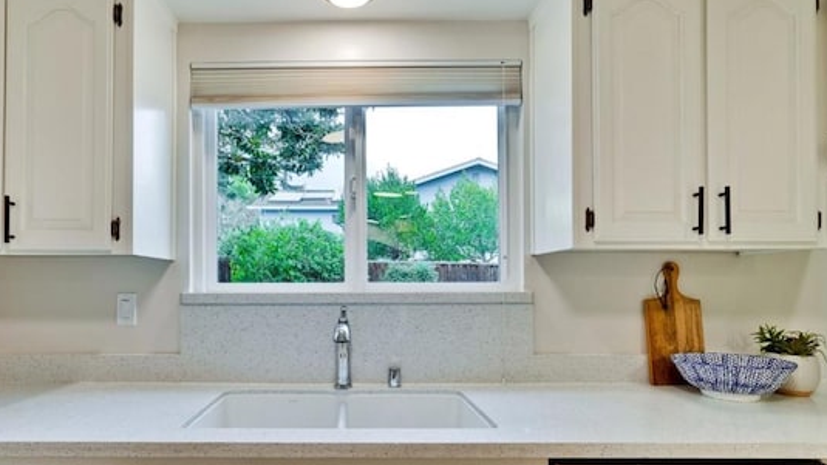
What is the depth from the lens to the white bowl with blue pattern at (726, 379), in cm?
151.5
